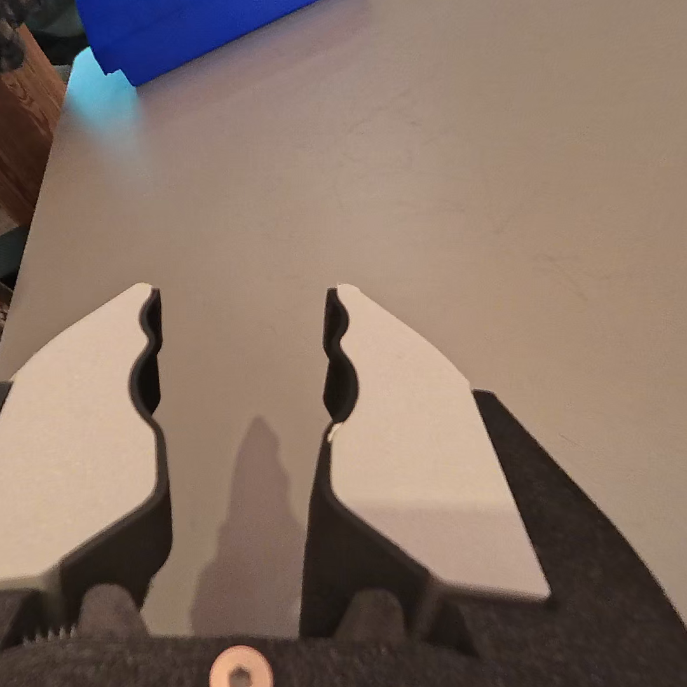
### Compare the depth of the spot at pixel (323, 613) and the spot at pixel (73, 16); which is closer to the camera?
the spot at pixel (323, 613)

### I'm wondering how far the spot at pixel (260, 316) is from the spot at pixel (565, 426). (Unit: mm)
157 millimeters

### Distance from camera to the spot at pixel (260, 316): does it exceed 600 millimeters?
no

### Determine whether the spot at pixel (187, 653) or the spot at pixel (565, 426) is closer to the camera.
the spot at pixel (187, 653)

### Work out whether the spot at pixel (391, 299) or the spot at pixel (626, 462) is the more distant one.
the spot at pixel (391, 299)

